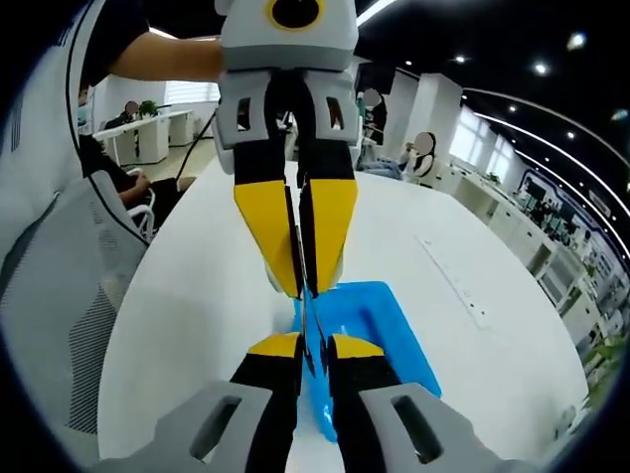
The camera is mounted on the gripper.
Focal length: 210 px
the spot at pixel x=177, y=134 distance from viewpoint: 120 inches
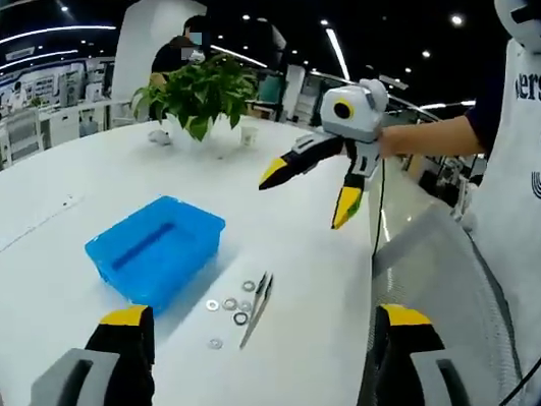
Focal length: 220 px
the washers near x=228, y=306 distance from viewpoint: 9 inches
